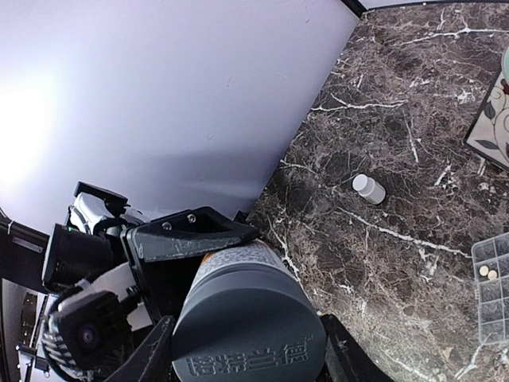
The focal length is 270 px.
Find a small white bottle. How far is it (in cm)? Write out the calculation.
Position in the image: (364, 185)
Edges: (362, 197), (375, 180)
Span in the image = √((375 - 362)² + (197 - 180)²) = 21 px
Physical span ≈ 3.3 cm
Distance from the camera = focal length × physical span / span in the image = 270 × 3.3 / 21 = 42.4 cm
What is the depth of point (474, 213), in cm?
27.7
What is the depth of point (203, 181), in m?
0.728
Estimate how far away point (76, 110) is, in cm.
54.2
